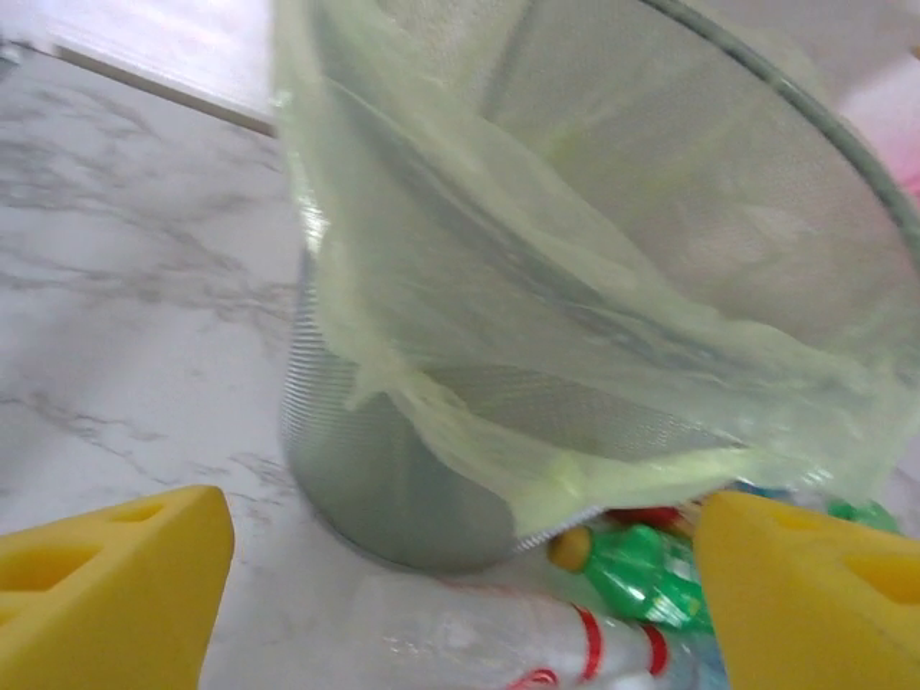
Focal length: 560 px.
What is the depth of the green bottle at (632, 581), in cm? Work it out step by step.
Real size ≈ 6.1 cm
Endpoints: (625, 619), (643, 524)
Size in the image = √((643 − 625)² + (619 − 524)²) = 97 px
Distance = focal length × real size / size in the image = 560 × 6.1 / 97 = 35.2 cm
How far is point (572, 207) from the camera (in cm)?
12.2
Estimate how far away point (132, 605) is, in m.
0.069
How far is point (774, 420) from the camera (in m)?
0.145
